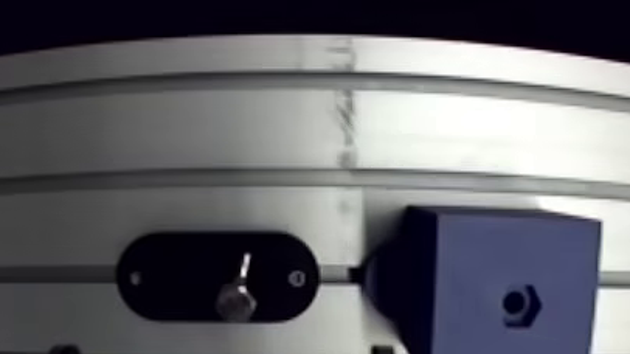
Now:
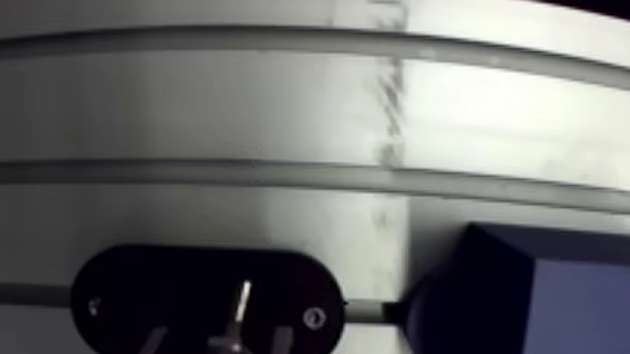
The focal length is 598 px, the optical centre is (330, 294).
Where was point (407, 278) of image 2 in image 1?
[364, 248]
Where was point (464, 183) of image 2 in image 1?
[403, 178]
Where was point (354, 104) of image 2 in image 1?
[319, 124]
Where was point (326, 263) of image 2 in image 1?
[304, 239]
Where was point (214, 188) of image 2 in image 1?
[221, 189]
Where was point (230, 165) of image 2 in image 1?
[231, 172]
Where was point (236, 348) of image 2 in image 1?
[242, 290]
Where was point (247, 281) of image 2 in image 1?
[247, 253]
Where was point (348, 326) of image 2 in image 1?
[322, 285]
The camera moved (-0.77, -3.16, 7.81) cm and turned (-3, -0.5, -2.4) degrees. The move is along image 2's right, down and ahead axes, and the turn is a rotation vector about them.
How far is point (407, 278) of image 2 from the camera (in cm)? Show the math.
Match in image 1: (364, 248)
Lens distortion: small
Corrected for the turn = (364, 248) rotated by (3, 0.5, 2.4) degrees = (372, 218)
Shift in y = 218 - 278 = -60 px
Pixels from centre = 218 - 294 = -76 px
Depth = (focal length * move down - pixels from centre * move ahead) / shift = (598 * (-3.16) - (-76) * 7.81) / (-60) = (-1889.68 - (-593.56)) / (-60) = -1296.12 / (-60) = 21.6 cm
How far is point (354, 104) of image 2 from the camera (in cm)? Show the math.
Match in image 1: (319, 124)
Lens distortion: too large to triangulate
Depth by eye ≈ 20.5 cm
